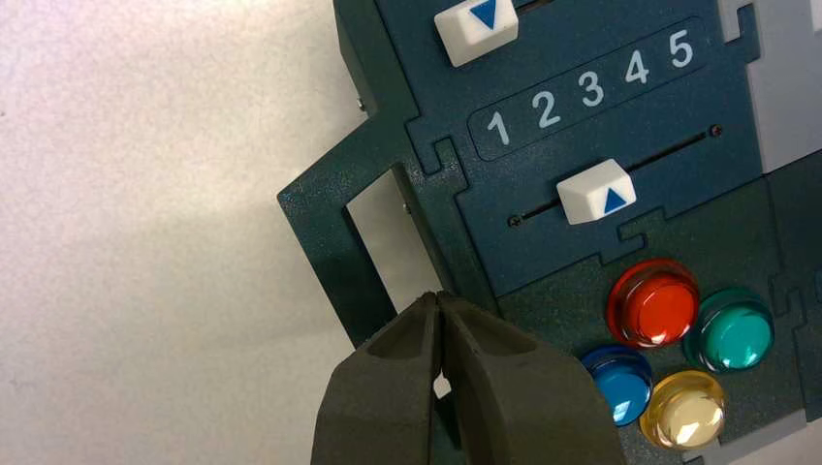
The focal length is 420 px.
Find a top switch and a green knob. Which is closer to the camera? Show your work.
Top switch: at (478, 24), depth ≈ 10.2 cm
Green knob: at (729, 341), depth ≈ 14.4 cm
Comparison: 10.2 < 14.4
Closer to the camera: top switch
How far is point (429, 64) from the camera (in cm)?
11.7
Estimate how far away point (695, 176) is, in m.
0.136
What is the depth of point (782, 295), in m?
0.153
